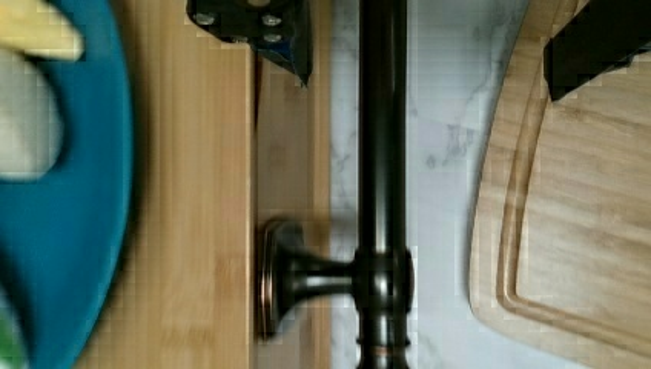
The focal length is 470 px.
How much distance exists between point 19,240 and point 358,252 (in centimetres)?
14.3

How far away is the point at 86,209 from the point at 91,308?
0.039 meters

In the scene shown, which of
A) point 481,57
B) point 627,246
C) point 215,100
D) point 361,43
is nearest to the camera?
point 215,100

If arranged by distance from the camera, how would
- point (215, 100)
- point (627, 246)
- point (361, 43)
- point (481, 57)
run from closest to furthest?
point (215, 100), point (361, 43), point (627, 246), point (481, 57)

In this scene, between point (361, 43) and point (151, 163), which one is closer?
point (151, 163)

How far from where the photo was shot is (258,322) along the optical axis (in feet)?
0.626

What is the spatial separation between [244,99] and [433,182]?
0.490ft

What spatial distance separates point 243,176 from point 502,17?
193mm

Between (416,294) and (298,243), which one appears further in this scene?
(416,294)

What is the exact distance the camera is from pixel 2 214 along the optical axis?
200 millimetres

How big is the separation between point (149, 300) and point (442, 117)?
0.192 meters

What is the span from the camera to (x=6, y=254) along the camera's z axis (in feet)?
0.652

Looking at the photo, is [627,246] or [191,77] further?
[627,246]

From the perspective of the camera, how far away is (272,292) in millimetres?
196

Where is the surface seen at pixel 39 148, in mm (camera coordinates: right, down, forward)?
(-108, -12, 175)

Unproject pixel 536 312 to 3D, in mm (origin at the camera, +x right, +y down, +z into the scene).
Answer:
(111, 72, 259)

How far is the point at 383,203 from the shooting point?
208mm

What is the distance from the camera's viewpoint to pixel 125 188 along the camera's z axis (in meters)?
0.164

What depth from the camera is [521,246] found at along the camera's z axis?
0.855 feet

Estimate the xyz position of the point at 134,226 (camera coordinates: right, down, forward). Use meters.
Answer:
(-0.078, 0.018, 0.187)

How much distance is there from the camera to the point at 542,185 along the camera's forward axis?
0.847 feet

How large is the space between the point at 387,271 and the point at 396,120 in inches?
2.60

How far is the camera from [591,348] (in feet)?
0.828
